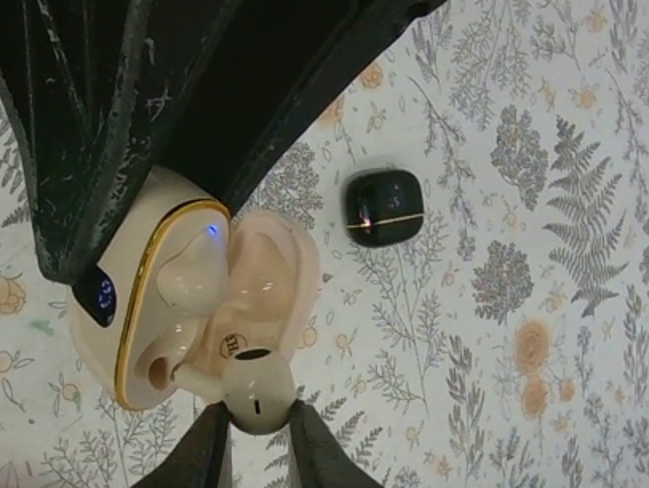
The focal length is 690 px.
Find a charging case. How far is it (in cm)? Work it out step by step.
Position in the image: (135, 335)
Edges: (96, 268), (295, 348)
Apparent span = sqrt((295 - 96)**2 + (348 - 268)**2) = 214 px
Physical span ~ 4.7 cm
Distance from the camera = focal length * physical span / apparent span = 690 * 4.7 / 214 = 15.2 cm
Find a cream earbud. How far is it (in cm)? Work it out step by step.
Position in the image: (253, 389)
Edges: (226, 403), (264, 350)
Apparent span = sqrt((264 - 226)**2 + (403 - 350)**2) = 65 px
Physical span ~ 1.3 cm
Distance from the camera = focal length * physical span / apparent span = 690 * 1.3 / 65 = 13.8 cm
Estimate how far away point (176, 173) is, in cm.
14.5
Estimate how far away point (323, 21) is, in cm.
12.7
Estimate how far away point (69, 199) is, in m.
0.14
